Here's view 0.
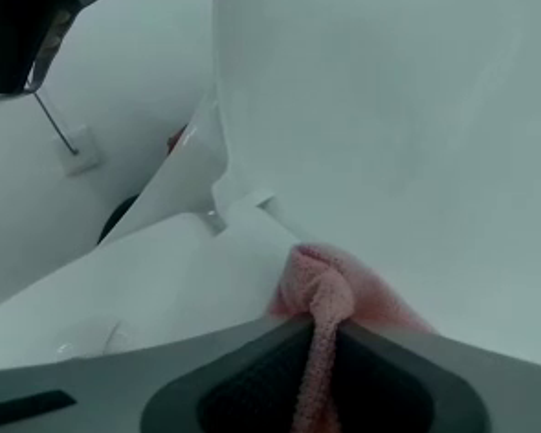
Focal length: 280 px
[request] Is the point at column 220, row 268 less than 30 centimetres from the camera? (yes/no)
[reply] Yes.
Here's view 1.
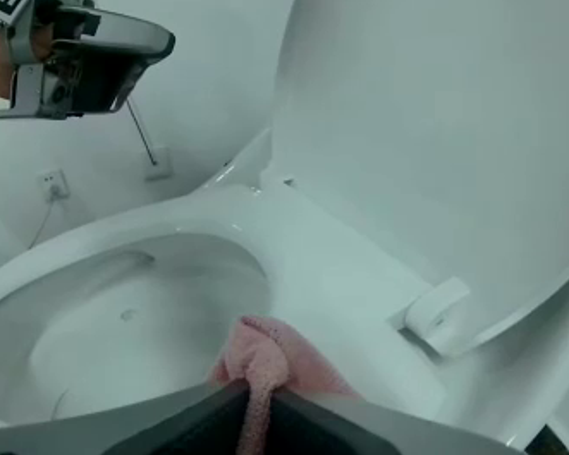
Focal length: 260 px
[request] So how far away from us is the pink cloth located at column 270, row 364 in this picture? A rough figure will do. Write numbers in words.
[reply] Ten centimetres.
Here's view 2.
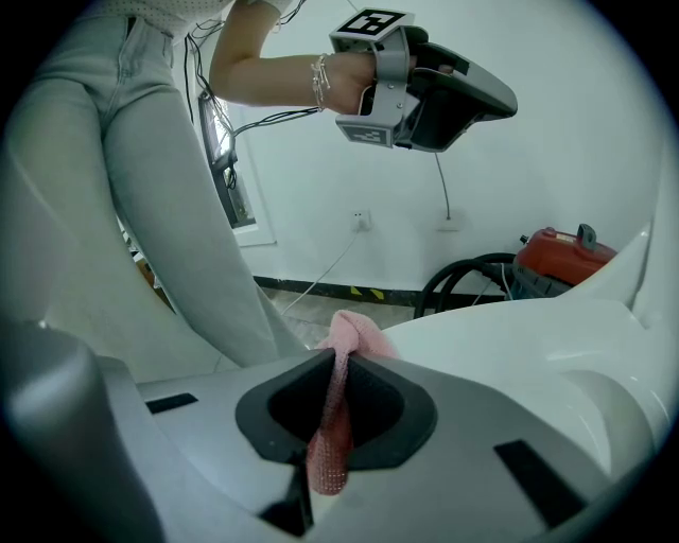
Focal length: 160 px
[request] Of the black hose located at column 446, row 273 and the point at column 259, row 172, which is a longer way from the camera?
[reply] The point at column 259, row 172.
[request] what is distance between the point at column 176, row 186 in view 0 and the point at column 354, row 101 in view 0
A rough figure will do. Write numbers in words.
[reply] Seventeen centimetres.
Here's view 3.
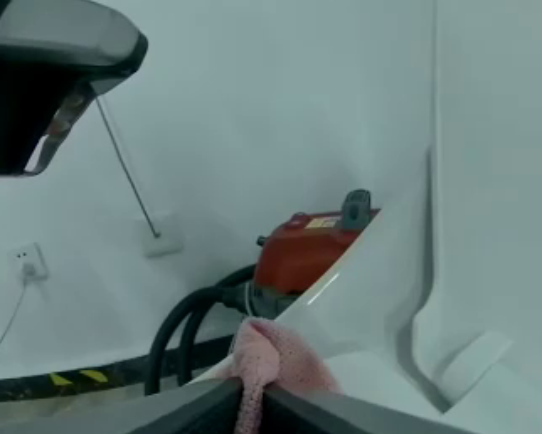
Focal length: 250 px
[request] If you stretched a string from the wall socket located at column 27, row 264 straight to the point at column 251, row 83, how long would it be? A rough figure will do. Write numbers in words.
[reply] Seventy centimetres.
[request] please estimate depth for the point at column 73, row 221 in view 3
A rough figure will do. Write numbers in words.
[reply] Forty-nine centimetres.
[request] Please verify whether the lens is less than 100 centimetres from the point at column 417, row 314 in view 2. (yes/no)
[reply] Yes.
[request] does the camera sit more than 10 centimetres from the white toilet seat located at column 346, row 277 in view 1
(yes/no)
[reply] Yes.
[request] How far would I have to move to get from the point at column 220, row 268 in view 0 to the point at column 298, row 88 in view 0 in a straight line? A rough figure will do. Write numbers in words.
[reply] Twelve centimetres.
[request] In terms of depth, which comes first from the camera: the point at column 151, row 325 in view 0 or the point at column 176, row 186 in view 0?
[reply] The point at column 151, row 325 in view 0.
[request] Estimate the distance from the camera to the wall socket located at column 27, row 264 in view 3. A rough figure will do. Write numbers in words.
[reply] Forty-five centimetres.
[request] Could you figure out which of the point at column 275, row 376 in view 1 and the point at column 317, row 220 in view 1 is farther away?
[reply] The point at column 317, row 220 in view 1.
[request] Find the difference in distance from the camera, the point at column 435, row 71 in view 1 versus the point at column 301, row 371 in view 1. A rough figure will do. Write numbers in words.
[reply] Six centimetres.
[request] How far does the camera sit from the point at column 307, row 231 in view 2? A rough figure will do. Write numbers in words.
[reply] Seventy-seven centimetres.
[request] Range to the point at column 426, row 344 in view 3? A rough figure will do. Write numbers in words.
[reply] Eleven centimetres.
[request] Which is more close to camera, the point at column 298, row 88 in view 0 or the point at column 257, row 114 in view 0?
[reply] The point at column 298, row 88 in view 0.
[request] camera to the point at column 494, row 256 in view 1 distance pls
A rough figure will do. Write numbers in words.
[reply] Thirteen centimetres.
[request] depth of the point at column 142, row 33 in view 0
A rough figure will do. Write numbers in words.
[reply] Fifty-five centimetres.
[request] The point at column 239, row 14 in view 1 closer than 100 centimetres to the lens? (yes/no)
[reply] Yes.
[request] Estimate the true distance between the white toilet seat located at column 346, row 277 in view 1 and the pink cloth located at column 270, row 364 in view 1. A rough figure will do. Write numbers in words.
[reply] Nine centimetres.
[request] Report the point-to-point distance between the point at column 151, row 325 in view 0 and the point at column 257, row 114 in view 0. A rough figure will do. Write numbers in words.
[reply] Fifteen centimetres.
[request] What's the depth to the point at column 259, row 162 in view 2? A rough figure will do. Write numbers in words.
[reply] Sixty-nine centimetres.
